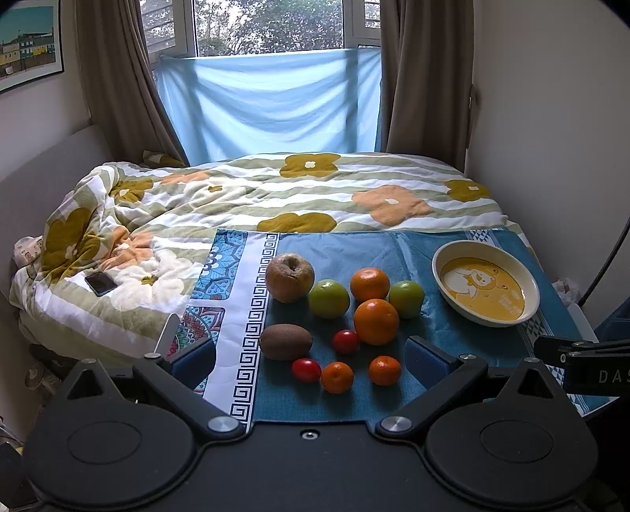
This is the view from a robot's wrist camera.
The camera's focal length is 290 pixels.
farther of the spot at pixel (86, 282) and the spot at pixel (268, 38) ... the spot at pixel (268, 38)
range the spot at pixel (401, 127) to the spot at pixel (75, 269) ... 5.6 feet
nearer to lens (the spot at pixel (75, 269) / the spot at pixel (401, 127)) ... the spot at pixel (75, 269)
